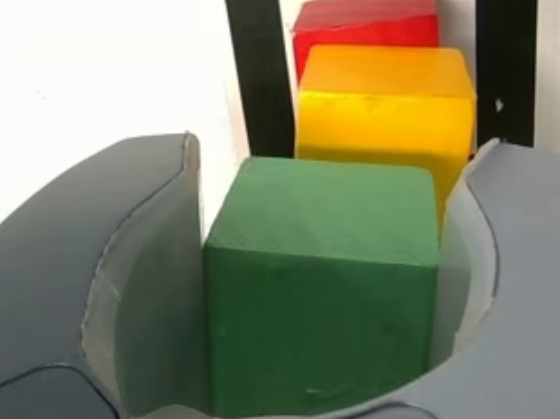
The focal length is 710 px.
Operator: Depth reading at the green cube at 318,282 (centimeters)? No need to be exact. Say it as you would aloud.
Robot: twelve centimetres
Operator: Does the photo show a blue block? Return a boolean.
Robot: false
Operator: Find a yellow cube and give the pixel.
Robot: 383,111
